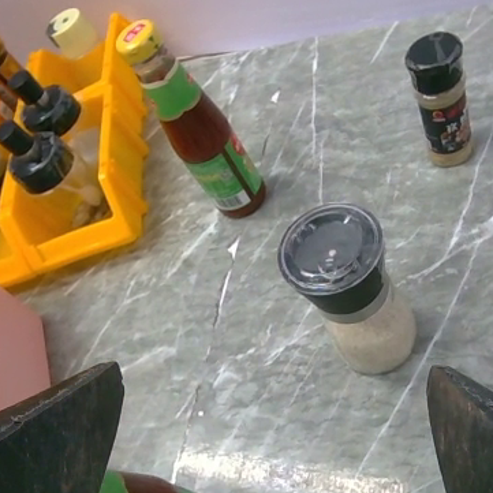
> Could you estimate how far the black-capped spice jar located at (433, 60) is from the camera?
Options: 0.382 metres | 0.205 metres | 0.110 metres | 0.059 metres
0.382 metres
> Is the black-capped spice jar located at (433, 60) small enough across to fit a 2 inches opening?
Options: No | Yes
Yes
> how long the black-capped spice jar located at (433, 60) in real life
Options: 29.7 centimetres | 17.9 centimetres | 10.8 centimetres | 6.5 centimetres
10.8 centimetres
